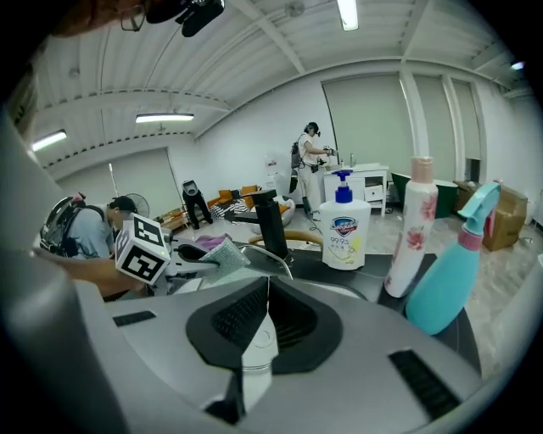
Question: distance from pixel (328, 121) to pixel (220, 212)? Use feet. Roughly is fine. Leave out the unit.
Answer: 11

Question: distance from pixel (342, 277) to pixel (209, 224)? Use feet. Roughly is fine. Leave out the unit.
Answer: 12

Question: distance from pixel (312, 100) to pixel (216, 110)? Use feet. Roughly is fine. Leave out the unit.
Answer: 8

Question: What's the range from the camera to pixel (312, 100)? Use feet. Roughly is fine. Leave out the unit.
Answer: 6

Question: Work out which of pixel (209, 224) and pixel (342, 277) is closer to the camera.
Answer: pixel (342, 277)

